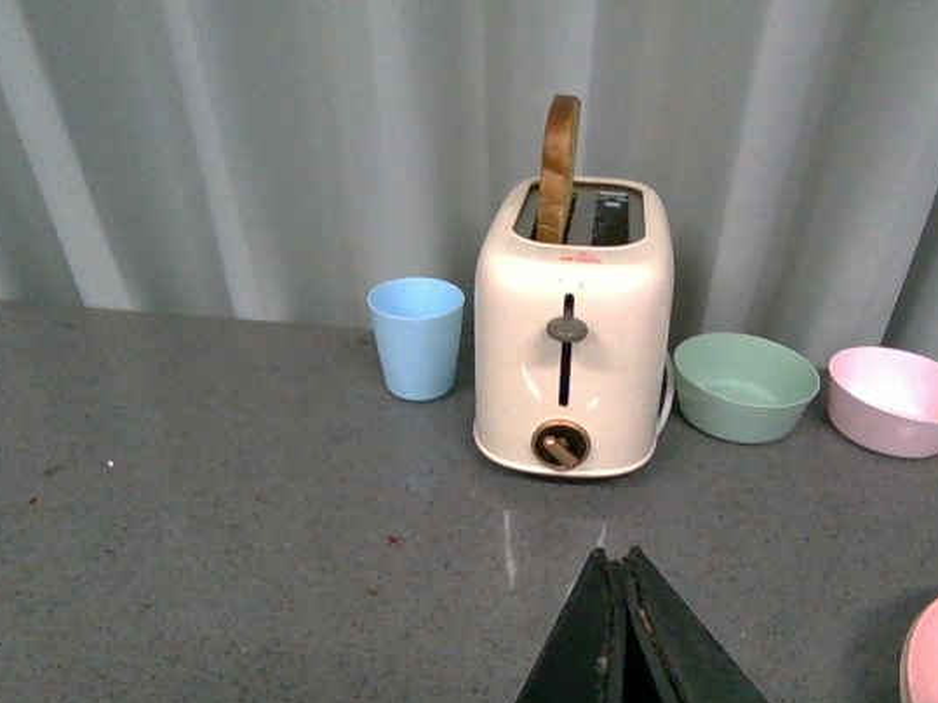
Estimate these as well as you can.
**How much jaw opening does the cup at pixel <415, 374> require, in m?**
Looks like 0.065 m.

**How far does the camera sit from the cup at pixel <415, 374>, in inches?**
Roughly 22.4 in from the viewpoint.

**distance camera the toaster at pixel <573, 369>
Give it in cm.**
Estimated at 43.6 cm.

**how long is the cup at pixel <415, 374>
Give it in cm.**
That's around 10.7 cm.

